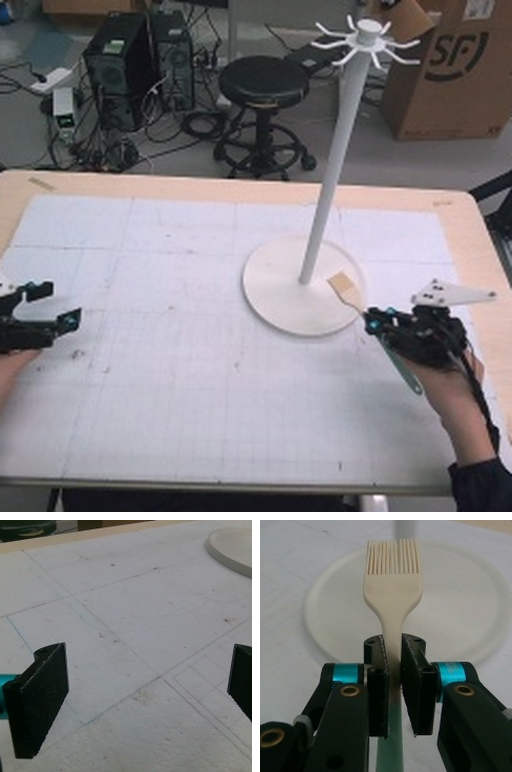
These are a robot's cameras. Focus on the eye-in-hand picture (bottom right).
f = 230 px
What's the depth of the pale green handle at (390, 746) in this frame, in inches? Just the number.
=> 3.7
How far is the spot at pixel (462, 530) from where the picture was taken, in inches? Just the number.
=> 13.1
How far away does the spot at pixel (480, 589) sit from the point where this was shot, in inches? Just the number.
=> 9.1
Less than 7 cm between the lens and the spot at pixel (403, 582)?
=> no
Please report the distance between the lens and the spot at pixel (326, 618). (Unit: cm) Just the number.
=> 21.7
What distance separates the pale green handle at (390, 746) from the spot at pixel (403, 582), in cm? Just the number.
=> 9.0
